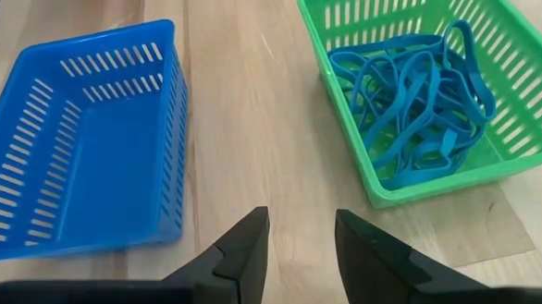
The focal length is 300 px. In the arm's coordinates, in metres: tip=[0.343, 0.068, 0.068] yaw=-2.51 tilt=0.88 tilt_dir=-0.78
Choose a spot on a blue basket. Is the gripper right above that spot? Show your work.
Blue basket: pixel (34, 185)
Spot straight below the gripper: (317, 258)
Error right in the image ≈ -0.178 m
Error up in the image ≈ 0.046 m
Image right, in the arm's axes = (cos(yaw), sin(yaw)) = (cos(-2.51), sin(-2.51)) = (-0.807, -0.590)
Image up, in the arm's axes = (-sin(yaw), cos(yaw)) = (0.590, -0.807)
Move = error right · image right + error up · image up = -0.178 · (-0.807, -0.590) + 0.046 · (0.590, -0.807) = (0.171, 0.068) m
Goal = tip + move = (0.343, 0.068) + (0.171, 0.068) = (0.514, 0.136) m
Length of the move = √(0.171² + 0.068²) = 0.184 m
Lined up (within 0.02 m)? 0.184 ≥ 0.02, so no
